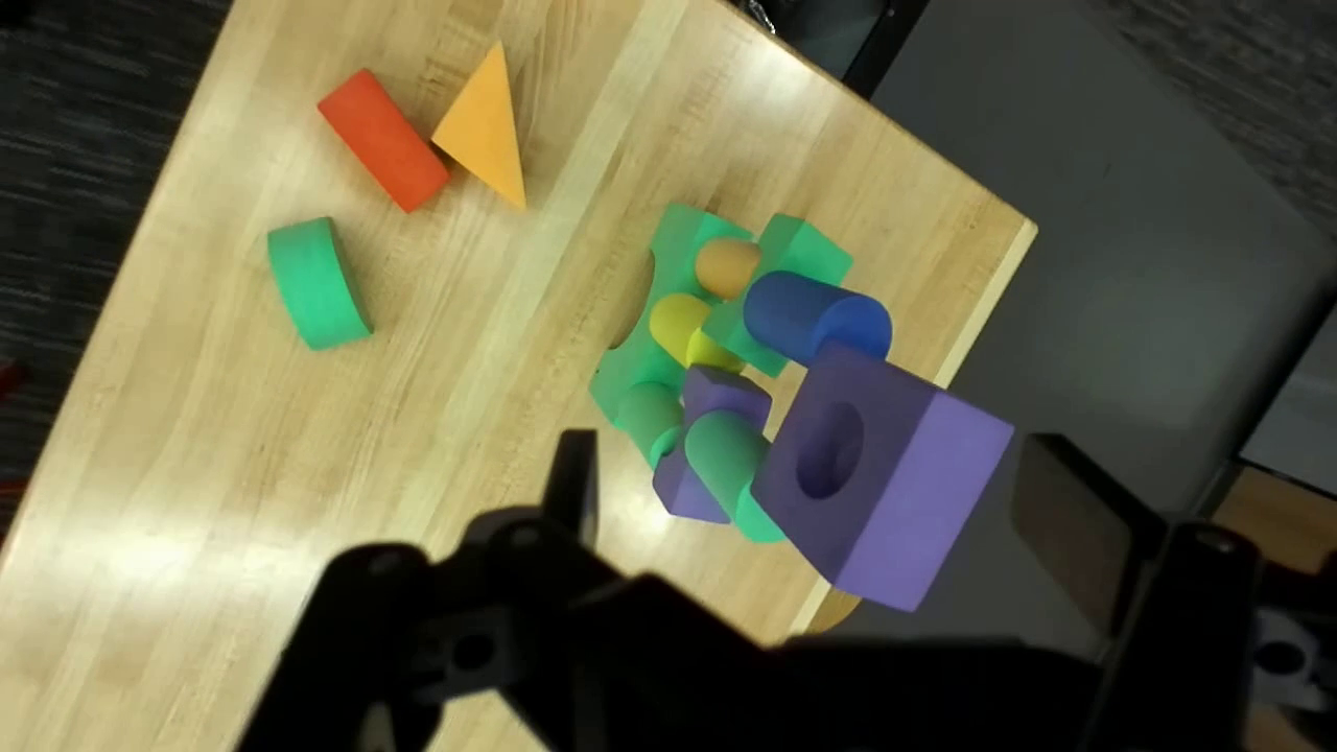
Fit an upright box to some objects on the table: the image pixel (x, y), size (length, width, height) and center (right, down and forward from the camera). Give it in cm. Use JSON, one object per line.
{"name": "green half-round block", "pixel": [323, 304], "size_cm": [7.3, 4.0, 4.1], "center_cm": [-21.7, -5.8, 47.6]}

